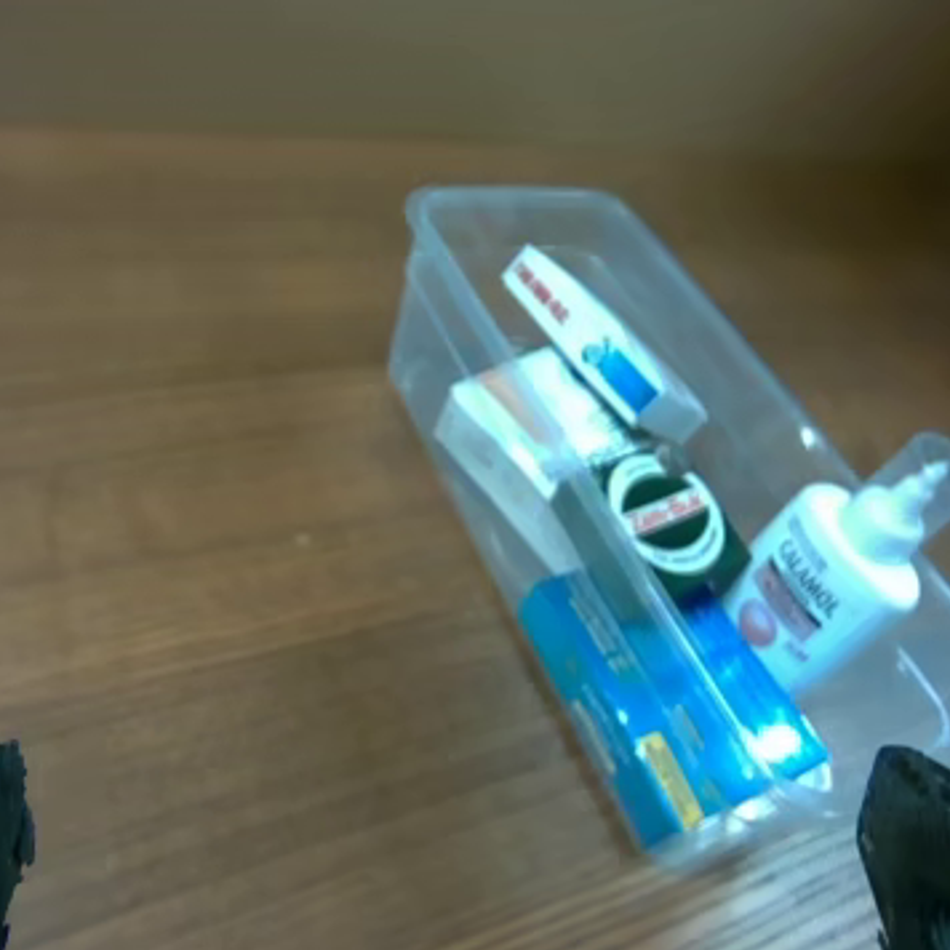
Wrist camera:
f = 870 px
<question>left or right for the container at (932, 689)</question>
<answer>right</answer>
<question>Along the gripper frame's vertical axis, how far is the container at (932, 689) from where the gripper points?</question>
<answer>0.151 m down</answer>
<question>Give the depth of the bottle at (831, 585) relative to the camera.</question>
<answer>~0.336 m</answer>
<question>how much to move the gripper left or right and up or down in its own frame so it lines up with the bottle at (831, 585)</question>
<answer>0.149 m to the right / 0.112 m down</answer>
